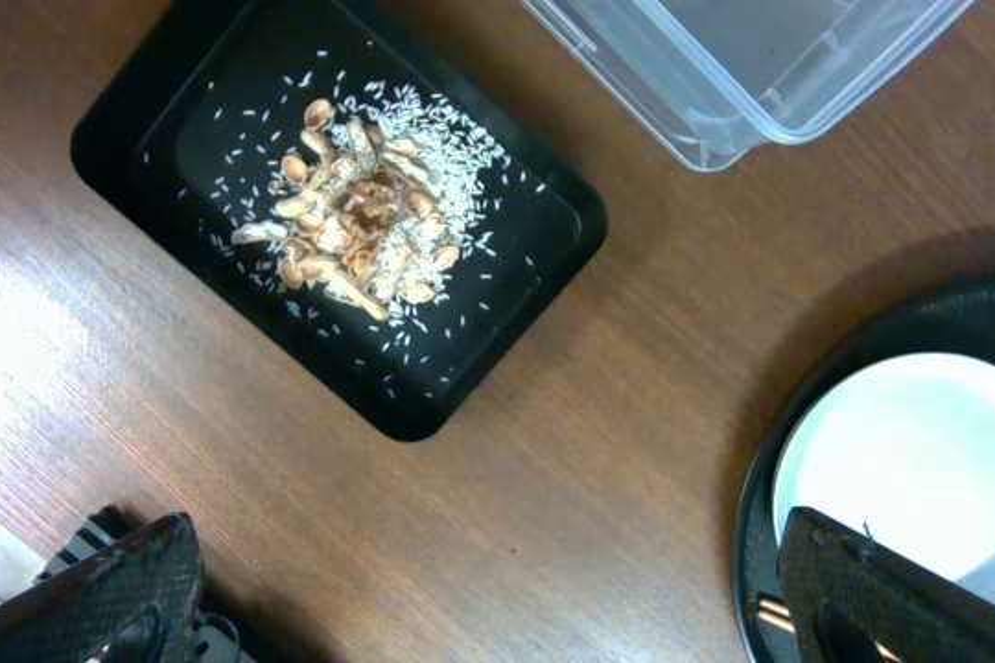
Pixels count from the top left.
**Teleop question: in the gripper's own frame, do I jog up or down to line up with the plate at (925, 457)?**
down

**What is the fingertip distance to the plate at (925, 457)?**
39.5 cm

